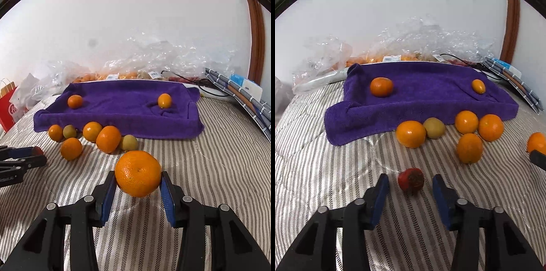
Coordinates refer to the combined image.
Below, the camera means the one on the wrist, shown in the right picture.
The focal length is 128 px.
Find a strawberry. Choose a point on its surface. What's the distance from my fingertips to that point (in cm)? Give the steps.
Where the fingertips would meet: pixel (410, 177), depth ≈ 13.1 cm
Strawberry: pixel (411, 180), depth ≈ 10.7 cm
Forward = object depth − fingertip depth = 10.7 − 13.1 = -2.4 cm
Right of the fingertips ≈ 0.1 cm
Down from the fingertips ≈ -0.4 cm
Distance = √(forward² + right² + down²) = √((-2.4)² + 0.1² + (-0.4)²) = 2.4 cm
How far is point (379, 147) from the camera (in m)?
0.153
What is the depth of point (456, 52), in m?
0.352
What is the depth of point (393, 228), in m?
0.094
